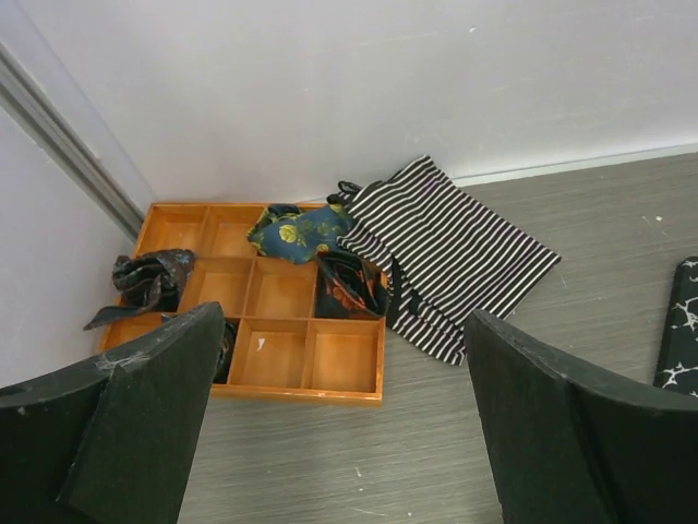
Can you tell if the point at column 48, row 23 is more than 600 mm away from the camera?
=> no
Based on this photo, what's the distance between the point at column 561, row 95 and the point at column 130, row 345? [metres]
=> 0.613 m
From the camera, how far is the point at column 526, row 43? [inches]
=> 19.2 in
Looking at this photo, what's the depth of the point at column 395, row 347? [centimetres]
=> 53.4 cm
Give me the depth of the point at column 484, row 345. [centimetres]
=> 12.7 cm
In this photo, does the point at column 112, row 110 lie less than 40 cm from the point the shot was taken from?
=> no
